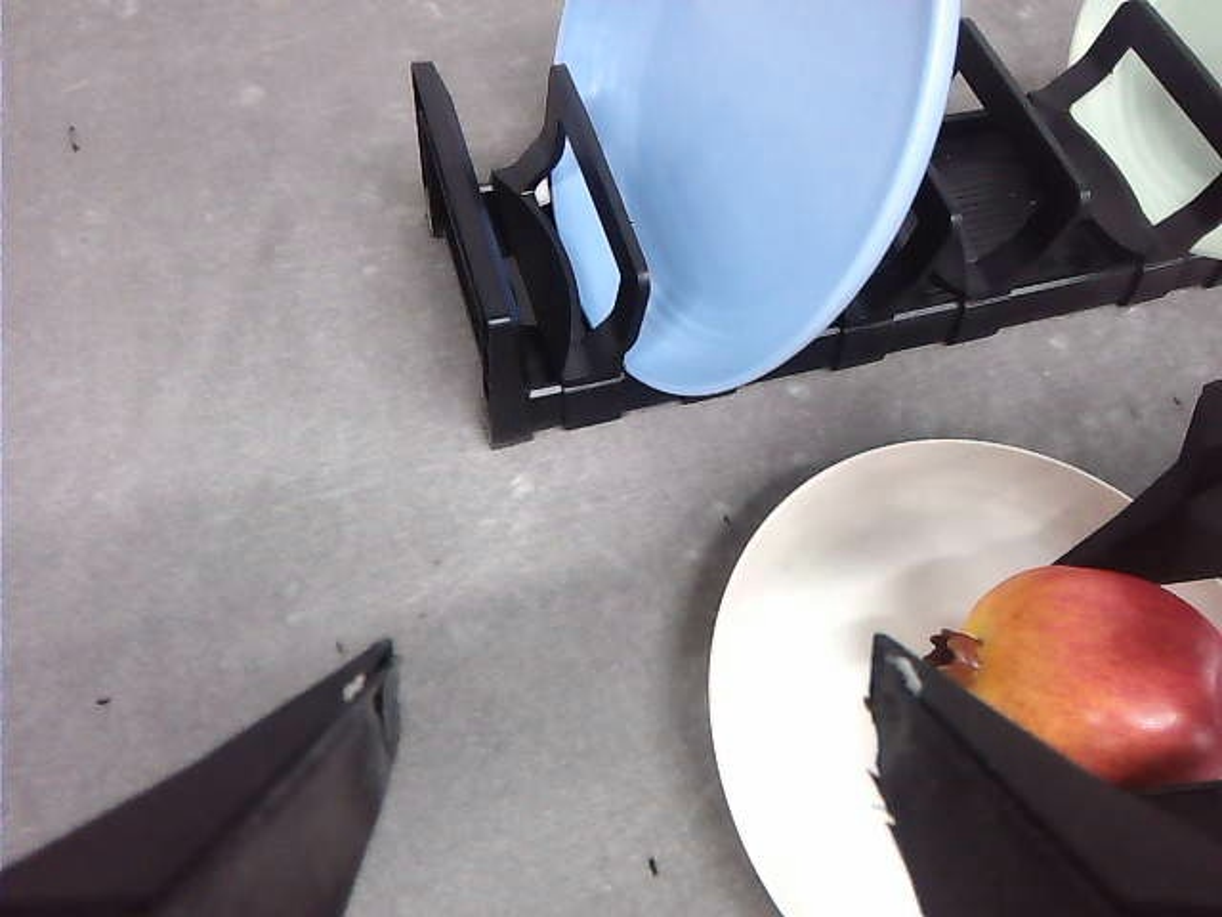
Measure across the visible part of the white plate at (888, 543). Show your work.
True size ≈ 17.6 cm
Opposite edges: (759, 874), (977, 443)
Size in the image = √((977 − 759)² + (874 − 443)²) = 483 px
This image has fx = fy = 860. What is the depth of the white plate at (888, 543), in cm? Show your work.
Distance from the camera = focal length × true size ÷ size in the image = 860 × 17.6 ÷ 483 = 31.3 cm
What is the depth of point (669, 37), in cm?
34.1
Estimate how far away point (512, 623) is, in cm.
30.7
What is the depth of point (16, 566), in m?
0.295
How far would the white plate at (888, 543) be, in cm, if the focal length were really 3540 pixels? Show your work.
Distance from the camera = focal length × true size ÷ size in the image = 3540 × 17.6 ÷ 483 = 129.0 cm
